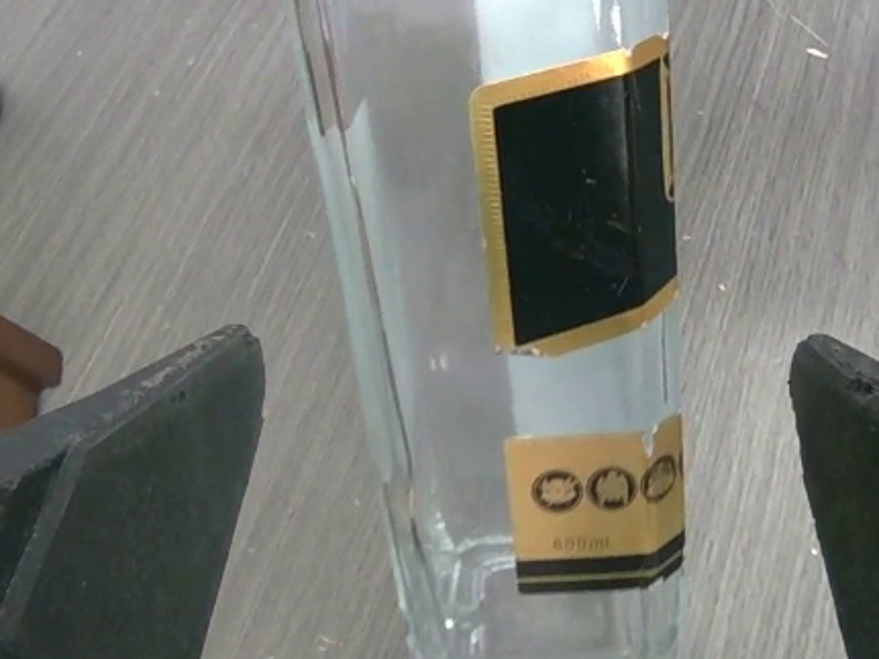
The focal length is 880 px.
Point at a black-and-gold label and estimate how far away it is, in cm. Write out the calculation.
Position in the image: (567, 123)
Edge pixels: (566, 66), (597, 341)
Size in pixels = √((597 - 566)² + (341 - 66)²) = 277 px
Actual size ≈ 5.0 cm
Distance from the camera = focal length × actual size / size in pixels = 880 × 5.0 / 277 = 15.9 cm
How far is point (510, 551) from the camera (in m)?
0.181
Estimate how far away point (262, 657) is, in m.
0.280
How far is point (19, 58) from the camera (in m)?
0.435
